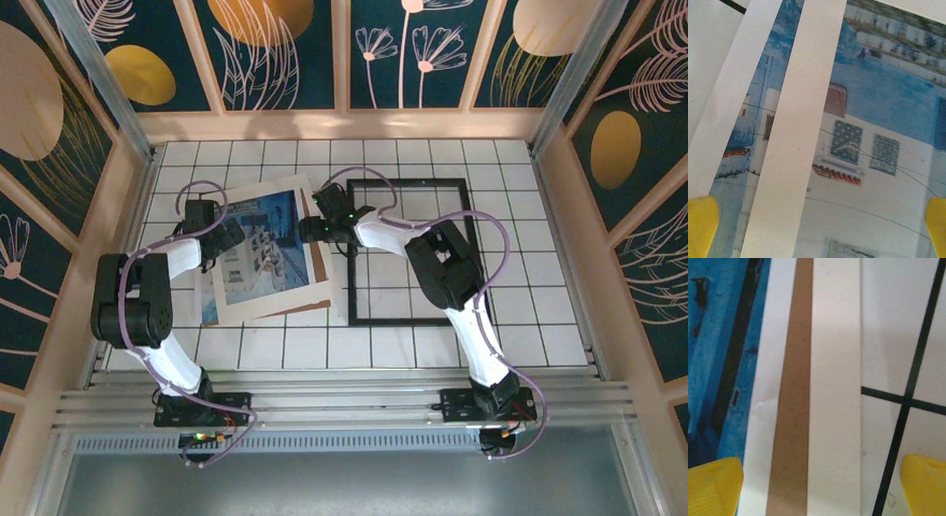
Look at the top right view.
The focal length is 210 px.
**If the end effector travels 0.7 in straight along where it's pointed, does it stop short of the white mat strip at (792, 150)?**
Yes

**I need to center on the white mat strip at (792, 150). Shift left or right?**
With respect to the fingers, the white mat strip at (792, 150) is located on the left.

